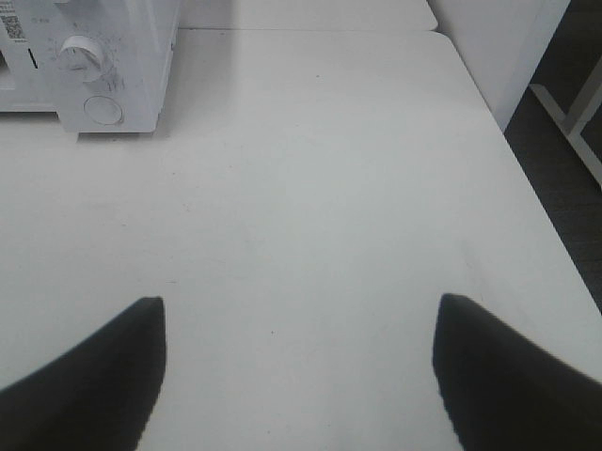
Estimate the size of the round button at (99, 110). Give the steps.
True span ~ 3.5 cm
Edges: (85, 110), (121, 110)
Span in pixels = 121 - 85 = 36 px
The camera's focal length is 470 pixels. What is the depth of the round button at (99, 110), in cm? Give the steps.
Distance from the camera = focal length * true span / span in pixels = 470 * 3.5 / 36 = 45.7 cm
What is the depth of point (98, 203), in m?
0.459
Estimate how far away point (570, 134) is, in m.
1.676
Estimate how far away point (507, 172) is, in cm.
52.1
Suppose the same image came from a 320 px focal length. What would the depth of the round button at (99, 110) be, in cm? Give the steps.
Distance from the camera = focal length * true span / span in pixels = 320 * 3.5 / 36 = 31.1 cm
